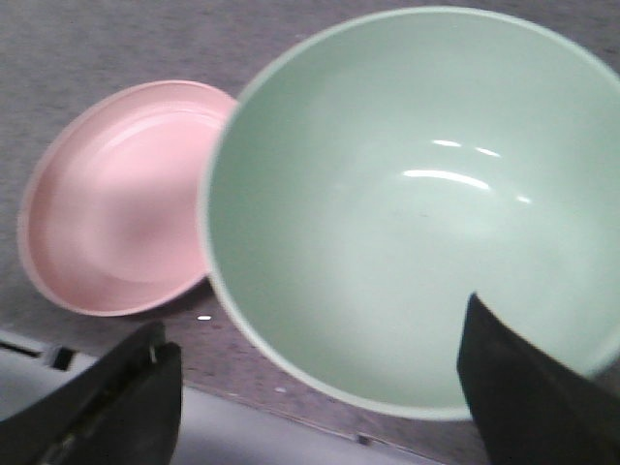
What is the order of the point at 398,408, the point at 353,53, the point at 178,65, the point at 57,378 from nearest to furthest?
the point at 398,408, the point at 353,53, the point at 57,378, the point at 178,65

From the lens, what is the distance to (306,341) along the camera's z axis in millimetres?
227

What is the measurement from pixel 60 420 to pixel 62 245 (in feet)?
1.070

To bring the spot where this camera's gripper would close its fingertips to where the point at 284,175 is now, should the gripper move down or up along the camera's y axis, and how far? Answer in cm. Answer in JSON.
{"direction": "up", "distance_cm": 5.9}

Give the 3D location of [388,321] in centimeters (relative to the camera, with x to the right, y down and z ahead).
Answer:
(4.5, 5.5, 26.5)

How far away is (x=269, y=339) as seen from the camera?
0.202m

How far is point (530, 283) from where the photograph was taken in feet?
0.819

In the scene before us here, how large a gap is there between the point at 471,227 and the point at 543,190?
0.043 metres

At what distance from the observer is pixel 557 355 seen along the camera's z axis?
0.199 m

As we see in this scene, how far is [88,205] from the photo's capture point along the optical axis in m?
0.385

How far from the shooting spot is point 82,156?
0.400 metres

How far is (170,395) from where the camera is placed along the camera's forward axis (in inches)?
4.30

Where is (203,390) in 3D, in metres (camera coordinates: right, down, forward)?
(-0.063, 0.104, 0.293)

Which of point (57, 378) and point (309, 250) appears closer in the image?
point (309, 250)

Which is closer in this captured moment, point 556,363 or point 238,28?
point 556,363

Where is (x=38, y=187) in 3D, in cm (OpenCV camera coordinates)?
(-21.2, -2.7, 38.1)

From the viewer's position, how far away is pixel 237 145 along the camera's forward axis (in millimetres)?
254

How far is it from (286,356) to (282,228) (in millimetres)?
93

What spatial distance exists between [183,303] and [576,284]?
23.4cm

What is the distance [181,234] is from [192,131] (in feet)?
0.308

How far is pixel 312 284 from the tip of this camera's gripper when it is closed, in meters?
0.152

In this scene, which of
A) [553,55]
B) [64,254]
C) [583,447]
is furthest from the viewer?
[64,254]

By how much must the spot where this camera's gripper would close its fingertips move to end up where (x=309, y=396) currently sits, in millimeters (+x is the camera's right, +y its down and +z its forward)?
(-1, 69, 158)

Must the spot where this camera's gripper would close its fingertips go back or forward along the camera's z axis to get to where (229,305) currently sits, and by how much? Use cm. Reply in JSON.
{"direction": "forward", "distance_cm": 9.1}

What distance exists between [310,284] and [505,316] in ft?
0.338

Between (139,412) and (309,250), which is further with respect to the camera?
(309,250)

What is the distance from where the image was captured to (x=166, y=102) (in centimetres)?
40.0
